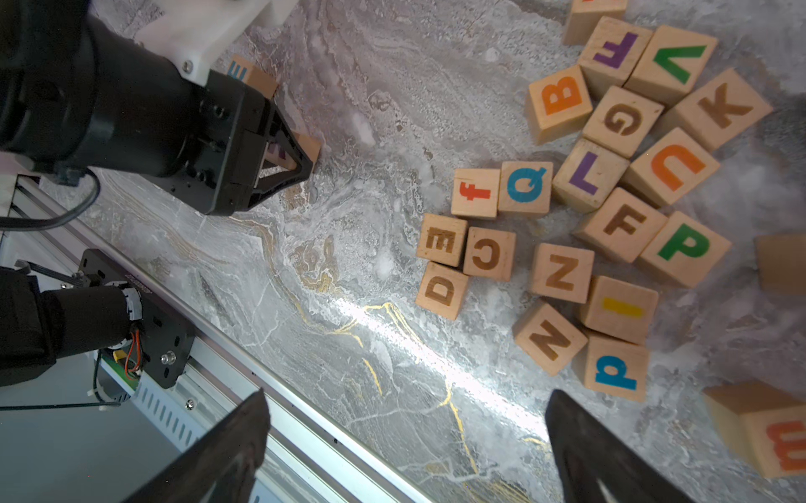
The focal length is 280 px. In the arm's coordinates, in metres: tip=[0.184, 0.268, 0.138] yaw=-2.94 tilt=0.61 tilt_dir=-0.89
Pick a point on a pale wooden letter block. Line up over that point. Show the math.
Pale wooden letter block: at (550, 339)
Where the gripper would land: (456, 329)
Offset right in the picture ~ 0.061 m
Offset up in the picture ~ 0.004 m
Picture right, in the arm's axes = (cos(yaw), sin(yaw)) = (cos(-2.94), sin(-2.94)) = (-0.980, -0.200)
Picture up, in the arm's axes = (-sin(yaw), cos(yaw)) = (0.200, -0.980)
Move = offset right * picture right + offset up * picture up = 0.061 * (-0.980, -0.200) + 0.004 * (0.200, -0.980) = (-0.059, -0.016) m
Target = tip + move = (0.184, 0.268) + (-0.059, -0.016) = (0.125, 0.252) m
Length of the move = sqrt((-0.059)**2 + (-0.016)**2) = 0.061 m
Lined up before the move (within 0.02 m)? 0.061 >= 0.02, so no
